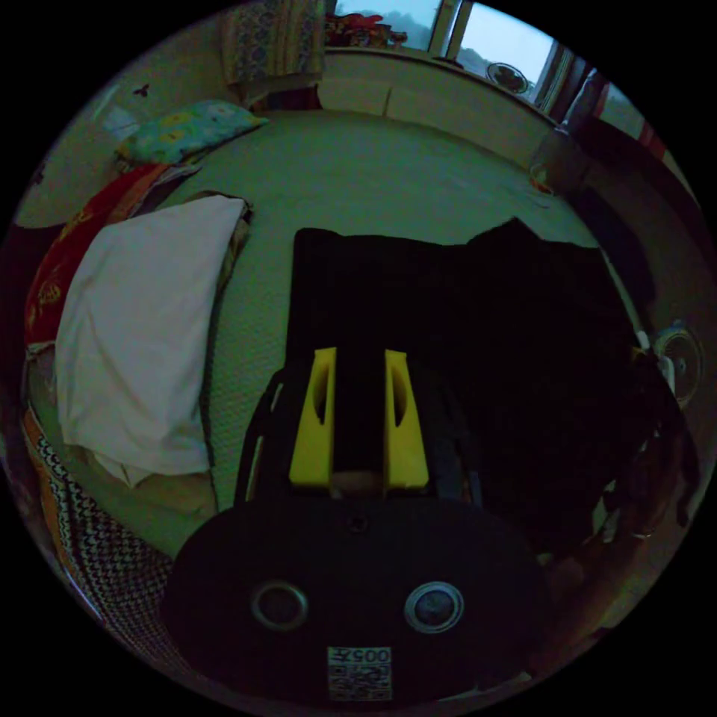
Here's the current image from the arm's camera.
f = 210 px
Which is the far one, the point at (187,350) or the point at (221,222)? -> The point at (221,222).
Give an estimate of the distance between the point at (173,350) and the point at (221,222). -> Approximately 219 mm.
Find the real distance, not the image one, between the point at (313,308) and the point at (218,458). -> Approximately 247 mm.
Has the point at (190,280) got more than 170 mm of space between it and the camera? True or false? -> True.
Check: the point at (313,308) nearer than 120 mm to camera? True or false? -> False.
